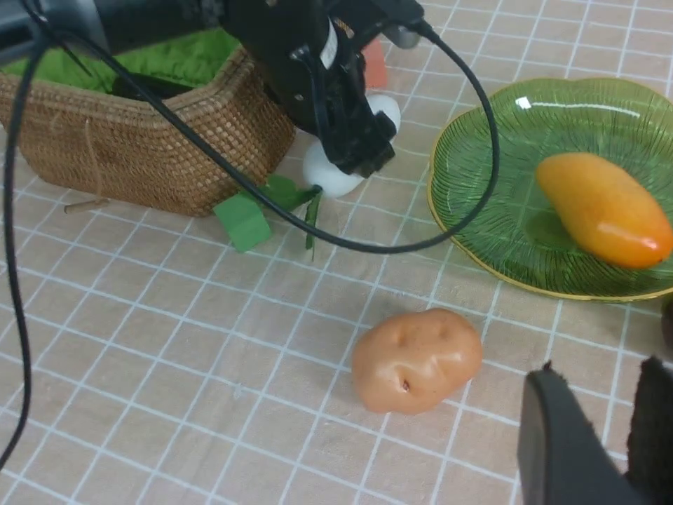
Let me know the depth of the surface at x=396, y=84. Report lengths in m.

Around 0.676 m.

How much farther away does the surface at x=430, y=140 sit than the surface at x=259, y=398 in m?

That's about 0.140 m.

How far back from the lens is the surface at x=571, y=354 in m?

0.465 m from the camera.

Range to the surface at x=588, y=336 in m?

Roughly 0.472 m.

